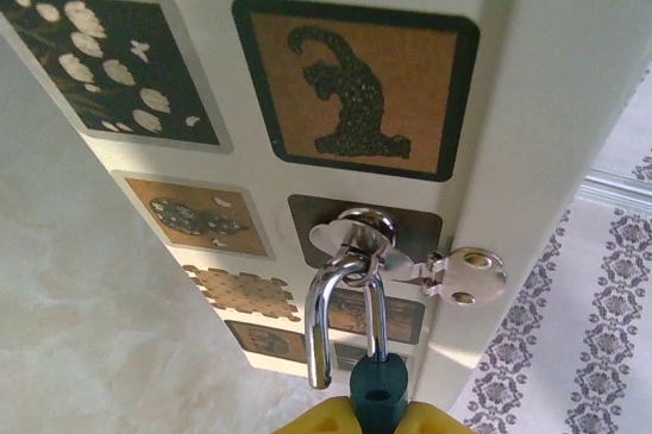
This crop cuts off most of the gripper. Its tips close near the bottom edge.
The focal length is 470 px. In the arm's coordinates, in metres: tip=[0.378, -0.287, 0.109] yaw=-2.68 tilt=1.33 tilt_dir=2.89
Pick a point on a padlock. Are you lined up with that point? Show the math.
Padlock: pixel (378, 390)
Spot straight below the gripper: left of the picture
Offset right in the picture: about 0.006 m
Offset up in the picture: about 0.014 m
Picture right, in the arm's axes = (cos(yaw), sin(yaw)) = (cos(-2.68), sin(-2.68)) = (-0.895, -0.445)
Picture up, in the arm's axes = (-sin(yaw), cos(yaw)) = (0.445, -0.895)
Move = offset right * picture right + offset up * picture up = 0.006 * (-0.895, -0.445) + 0.014 * (0.445, -0.895) = (0.001, -0.015) m
Target = tip + move = (0.378, -0.287) + (0.001, -0.015) = (0.379, -0.302) m
Length of the move = sqrt(0.001^2 + (-0.015)^2) = 0.015 m
Lined up (within 0.02 m)? 0.015 < 0.02, so yes
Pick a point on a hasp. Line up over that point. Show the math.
Hasp: pixel (458, 275)
Spot straight below the gripper: left of the picture
Offset right in the picture: about 0.027 m
Offset up in the picture: about 0.025 m
Picture right, in the arm's axes = (cos(yaw), sin(yaw)) = (cos(-2.68), sin(-2.68)) = (-0.895, -0.445)
Picture up, in the arm's axes = (-sin(yaw), cos(yaw)) = (0.445, -0.895)
Move = offset right * picture right + offset up * picture up = 0.027 * (-0.895, -0.445) + 0.025 * (0.445, -0.895) = (-0.013, -0.034) m
Target = tip + move = (0.378, -0.287) + (-0.013, -0.034) = (0.365, -0.321) m
Length of the move = sqrt((-0.013)^2 + (-0.034)^2) = 0.036 m
Lined up before the move (within 0.02 m)? 0.036 >= 0.02, so no
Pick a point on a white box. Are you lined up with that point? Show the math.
White box: pixel (559, 114)
Spot straight below the gripper: left of the picture
Offset right in the picture: about 0.032 m
Offset up in the picture: about 0.061 m
Picture right, in the arm's axes = (cos(yaw), sin(yaw)) = (cos(-2.68), sin(-2.68)) = (-0.895, -0.445)
Picture up, in the arm's axes = (-sin(yaw), cos(yaw)) = (0.445, -0.895)
Move = offset right * picture right + offset up * picture up = 0.032 * (-0.895, -0.445) + 0.061 * (0.445, -0.895) = (-0.001, -0.069) m
Target = tip + move = (0.378, -0.287) + (-0.001, -0.069) = (0.377, -0.356) m
Length of the move = sqrt((-0.001)^2 + (-0.069)^2) = 0.069 m
Lined up (within 0.02 m)? 0.069 >= 0.02, so no
